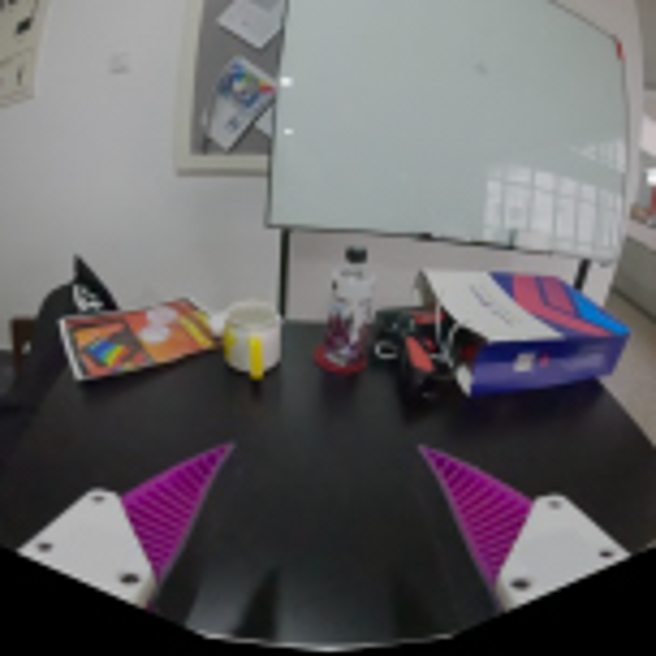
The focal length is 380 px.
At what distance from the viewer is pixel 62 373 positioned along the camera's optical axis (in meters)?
0.502

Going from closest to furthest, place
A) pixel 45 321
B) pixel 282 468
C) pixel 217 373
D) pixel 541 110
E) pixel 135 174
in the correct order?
pixel 282 468 < pixel 217 373 < pixel 45 321 < pixel 541 110 < pixel 135 174

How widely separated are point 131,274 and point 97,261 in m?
0.173

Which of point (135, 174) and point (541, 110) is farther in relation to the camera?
point (135, 174)

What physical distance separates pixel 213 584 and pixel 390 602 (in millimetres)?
166

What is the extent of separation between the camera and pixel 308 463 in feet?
1.428

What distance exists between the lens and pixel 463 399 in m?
0.568

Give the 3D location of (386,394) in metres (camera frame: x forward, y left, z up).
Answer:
(0.565, -0.088, -0.102)

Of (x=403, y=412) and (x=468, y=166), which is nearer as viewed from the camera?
(x=403, y=412)

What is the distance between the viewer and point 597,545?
67 millimetres

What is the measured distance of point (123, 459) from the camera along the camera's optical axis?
1.281ft

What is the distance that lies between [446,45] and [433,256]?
0.885m

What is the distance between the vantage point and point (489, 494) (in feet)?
0.373

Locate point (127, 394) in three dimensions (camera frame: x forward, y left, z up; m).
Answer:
(0.492, 0.293, -0.101)

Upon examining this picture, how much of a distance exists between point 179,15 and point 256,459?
1434mm

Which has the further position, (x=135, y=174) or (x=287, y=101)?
(x=135, y=174)

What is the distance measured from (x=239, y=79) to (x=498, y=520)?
137.7cm

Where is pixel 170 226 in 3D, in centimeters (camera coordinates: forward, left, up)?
(132.3, 60.5, 38.3)

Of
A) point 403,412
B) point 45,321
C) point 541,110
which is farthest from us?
point 541,110

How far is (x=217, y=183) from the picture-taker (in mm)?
1262

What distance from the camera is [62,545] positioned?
0.214 feet

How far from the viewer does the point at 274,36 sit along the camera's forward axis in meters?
0.996

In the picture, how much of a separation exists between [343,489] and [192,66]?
134.2 cm
